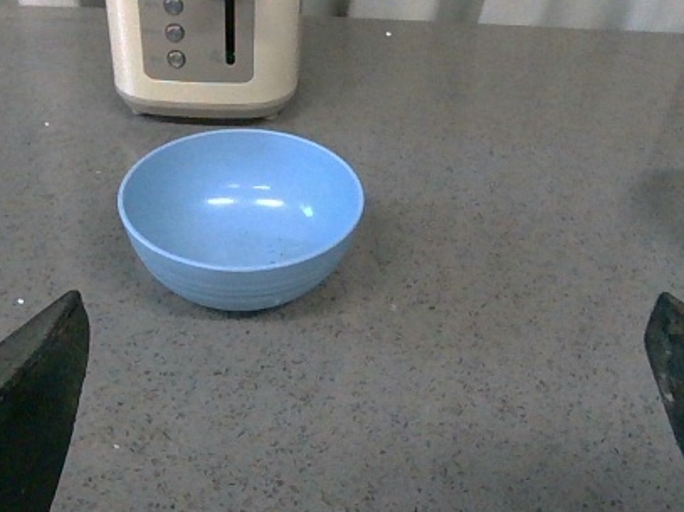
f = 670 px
What left-right shift would put the TCP in line with the blue bowl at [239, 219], in millimetres? Reply in plain English.
46 mm to the left to line up with the blue bowl.
Teleop check — nudging the hand 100 mm forward, would it still be short of the blue bowl? (yes/no)
yes
